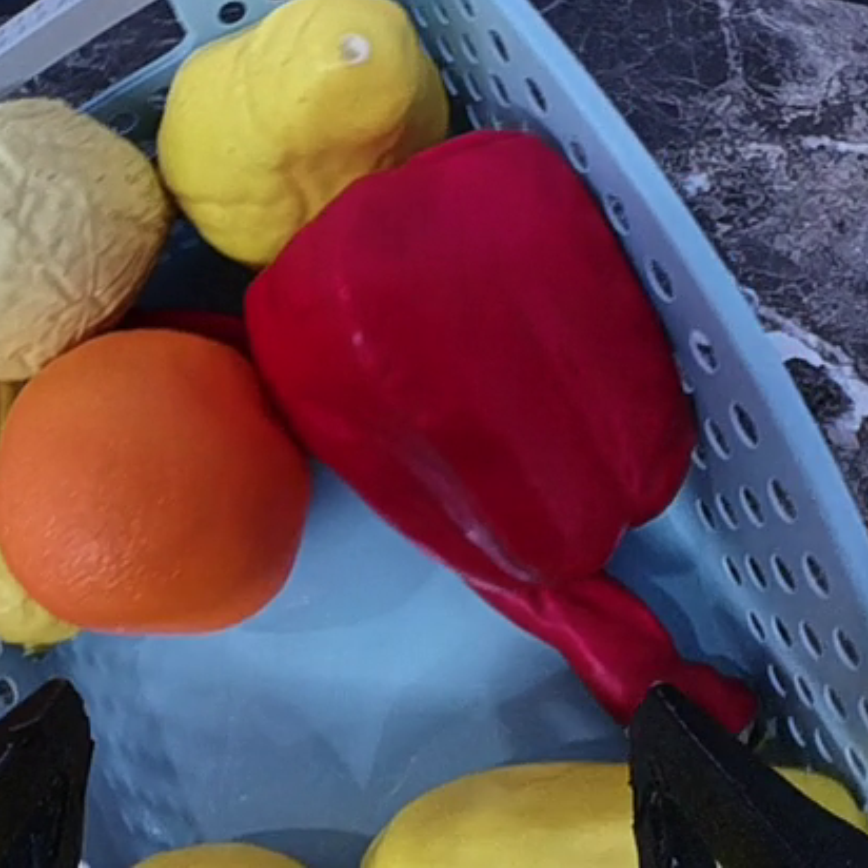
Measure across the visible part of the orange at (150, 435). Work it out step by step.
Physical span ≈ 6.3 cm
Edge pixels: (150, 331), (150, 630)
Span in the image = 630 - 331 = 299 px
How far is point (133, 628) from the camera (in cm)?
14.2
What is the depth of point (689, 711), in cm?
8.0
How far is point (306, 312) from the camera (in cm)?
12.9
